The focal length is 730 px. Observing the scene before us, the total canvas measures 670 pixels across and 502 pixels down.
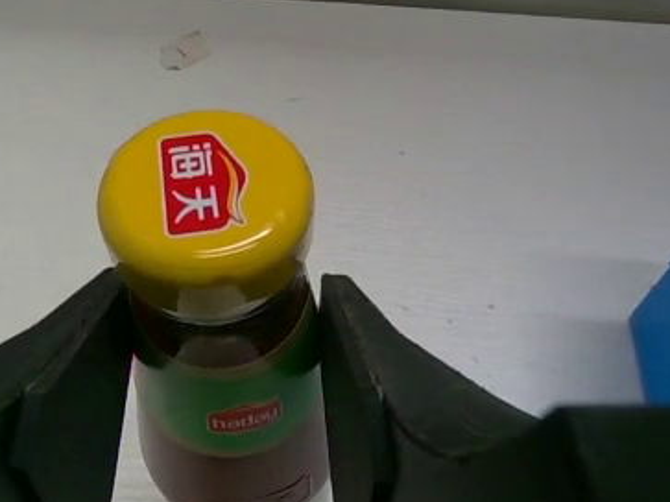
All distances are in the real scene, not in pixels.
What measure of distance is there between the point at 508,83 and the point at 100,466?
13.35 inches

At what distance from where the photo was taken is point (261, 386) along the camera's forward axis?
0.131 meters

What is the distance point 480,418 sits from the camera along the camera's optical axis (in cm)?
7.9

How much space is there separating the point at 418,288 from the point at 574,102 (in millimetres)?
149

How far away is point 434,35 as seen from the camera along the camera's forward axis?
0.413 metres

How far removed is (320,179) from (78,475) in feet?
0.864

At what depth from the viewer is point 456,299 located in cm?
32.0

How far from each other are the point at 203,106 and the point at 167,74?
31 mm

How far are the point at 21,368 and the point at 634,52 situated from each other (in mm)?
408

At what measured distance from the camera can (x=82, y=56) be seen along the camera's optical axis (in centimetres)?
37.9

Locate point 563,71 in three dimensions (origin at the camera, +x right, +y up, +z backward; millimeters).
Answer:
(124, 99, -406)

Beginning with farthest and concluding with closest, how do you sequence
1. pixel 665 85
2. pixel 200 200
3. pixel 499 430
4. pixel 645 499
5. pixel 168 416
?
pixel 665 85
pixel 168 416
pixel 200 200
pixel 499 430
pixel 645 499

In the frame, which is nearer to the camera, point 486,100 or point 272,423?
point 272,423

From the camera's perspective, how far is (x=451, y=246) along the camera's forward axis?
33.5 centimetres

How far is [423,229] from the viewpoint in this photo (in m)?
0.339

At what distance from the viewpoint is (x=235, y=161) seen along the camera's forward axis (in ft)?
0.383

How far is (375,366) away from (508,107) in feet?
1.036

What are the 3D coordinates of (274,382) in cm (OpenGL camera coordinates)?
(-1.1, -2.4, -13.3)

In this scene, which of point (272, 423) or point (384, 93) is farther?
point (384, 93)

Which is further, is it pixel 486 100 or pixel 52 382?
pixel 486 100

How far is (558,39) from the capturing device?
419mm

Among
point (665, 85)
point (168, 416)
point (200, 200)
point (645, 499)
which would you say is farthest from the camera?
point (665, 85)

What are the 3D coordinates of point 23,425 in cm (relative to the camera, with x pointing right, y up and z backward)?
(-3.3, -1.9, -7.6)
